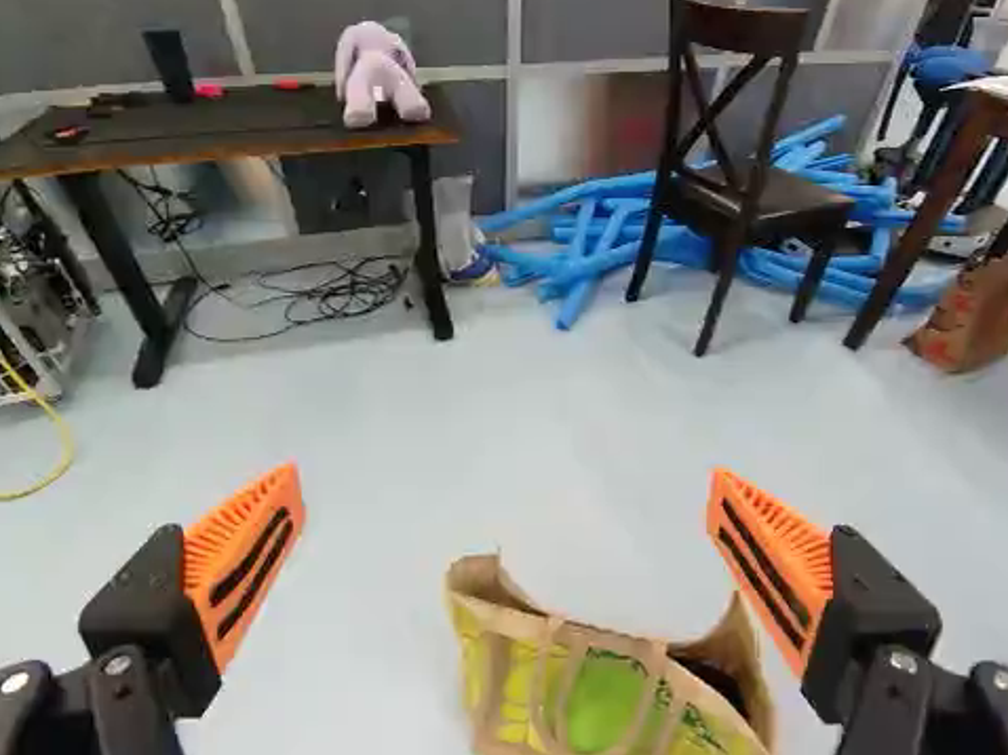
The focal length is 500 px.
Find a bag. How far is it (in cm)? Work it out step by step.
Location: (608, 703)
Endpoints: (458, 658), (772, 709)
Size in the image = √((772 - 458)² + (709 - 658)²) = 318 px
Physical size ≈ 44.6 cm
Distance from the camera = focal length · physical size / size in the image = 500 · 44.6 / 318 = 70.1 cm
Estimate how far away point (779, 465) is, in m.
1.27
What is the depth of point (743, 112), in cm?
202.6
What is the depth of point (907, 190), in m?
2.33
